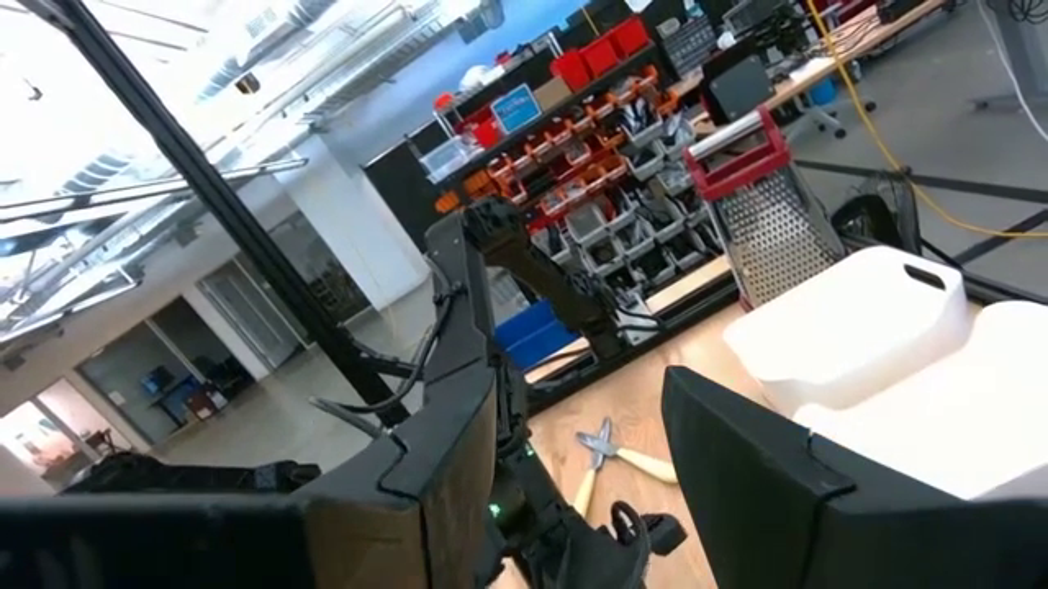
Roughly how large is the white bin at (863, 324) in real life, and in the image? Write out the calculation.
Physical size ≈ 20.2 cm
Edge pixels: (760, 381), (957, 272)
Size in the image = √((957 − 760)² + (381 − 272)²) = 225 px
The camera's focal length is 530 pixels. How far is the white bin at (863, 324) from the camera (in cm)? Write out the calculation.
Depth = focal length × physical size ÷ size in the image = 530 × 20.2 ÷ 225 = 47.6 cm
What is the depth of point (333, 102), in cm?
487.0
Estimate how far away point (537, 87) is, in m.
2.26
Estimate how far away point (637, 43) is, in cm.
220.3
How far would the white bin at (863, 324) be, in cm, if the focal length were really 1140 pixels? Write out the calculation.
Depth = focal length × physical size ÷ size in the image = 1140 × 20.2 ÷ 225 = 102.3 cm
